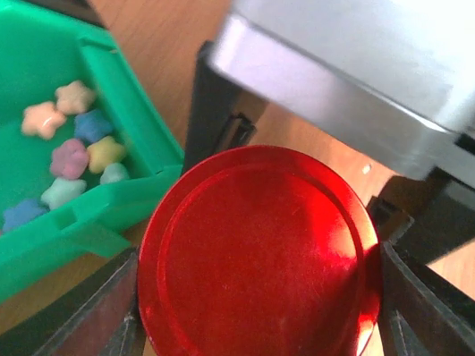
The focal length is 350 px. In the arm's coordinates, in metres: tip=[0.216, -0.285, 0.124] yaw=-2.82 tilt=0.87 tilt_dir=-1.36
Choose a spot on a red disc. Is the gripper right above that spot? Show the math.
Red disc: at (258, 258)
Where the gripper would land: (263, 269)
Offset right in the image ≈ -0.002 m
Offset up in the image ≈ 0.002 m
Image right, in the arm's axes = (cos(yaw), sin(yaw)) = (cos(-2.82), sin(-2.82)) = (-0.949, -0.316)
Image up, in the arm's axes = (-sin(yaw), cos(yaw)) = (0.316, -0.949)
Move = offset right × image right + offset up × image up = -0.002 × (-0.949, -0.316) + 0.002 × (0.316, -0.949) = (0.003, -0.001) m
New position = tip + move = (0.216, -0.285) + (0.003, -0.001) = (0.219, -0.286) m
Length of the move = √(0.003² + (-0.001)²) = 0.003 m
Lined up (within 0.02 m)? 0.003 < 0.02, so yes
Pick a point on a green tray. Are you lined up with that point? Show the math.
Green tray: at (34, 49)
Where the gripper would land: (263, 269)
Offset right in the image ≈ -0.116 m
Offset up in the image ≈ 0.114 m
Image right, in the arm's axes = (cos(yaw), sin(yaw)) = (cos(-2.82), sin(-2.82)) = (-0.949, -0.316)
Image up, in the arm's axes = (-sin(yaw), cos(yaw)) = (0.316, -0.949)
Move = offset right × image right + offset up × image up = -0.116 × (-0.949, -0.316) + 0.114 × (0.316, -0.949) = (0.146, -0.072) m
New position = tip + move = (0.216, -0.285) + (0.146, -0.072) = (0.362, -0.357) m
Length of the move = √(0.146² + (-0.072)²) = 0.163 m
Lined up (within 0.02 m)? 0.163 ≥ 0.02, so no
